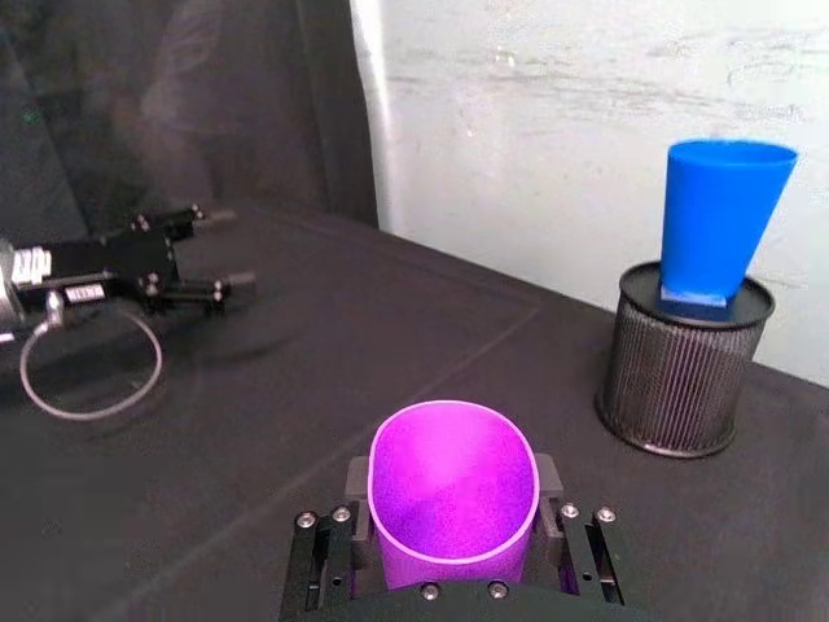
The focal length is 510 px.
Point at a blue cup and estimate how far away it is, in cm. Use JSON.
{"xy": [727, 184], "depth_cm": 25.6}
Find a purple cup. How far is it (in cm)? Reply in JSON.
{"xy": [454, 472], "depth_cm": 17.2}
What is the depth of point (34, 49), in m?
0.626
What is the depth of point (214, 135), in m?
0.794
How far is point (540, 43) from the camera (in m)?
0.699
